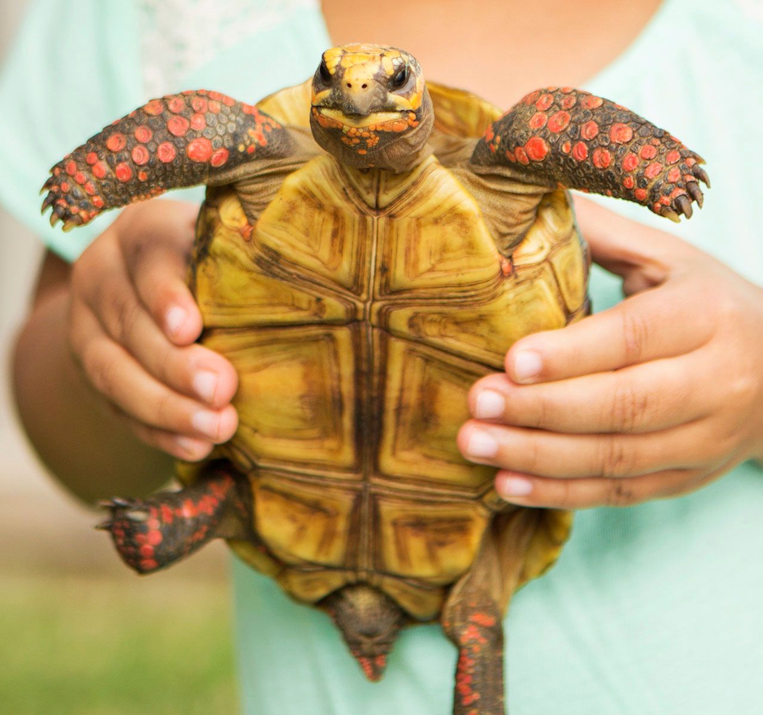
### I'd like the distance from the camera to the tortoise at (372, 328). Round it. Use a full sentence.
The distance between the lens and the tortoise at (372, 328) is 34 centimeters.

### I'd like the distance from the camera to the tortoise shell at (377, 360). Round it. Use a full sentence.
The distance between the lens and the tortoise shell at (377, 360) is 35 centimeters.

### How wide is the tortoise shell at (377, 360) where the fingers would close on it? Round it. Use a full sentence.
The real-world width of the tortoise shell at (377, 360) is close to 10 centimeters.

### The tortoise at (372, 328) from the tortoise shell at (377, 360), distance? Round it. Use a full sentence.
As the crow flies, the tortoise at (372, 328) to the tortoise shell at (377, 360) is 1 centimeter.

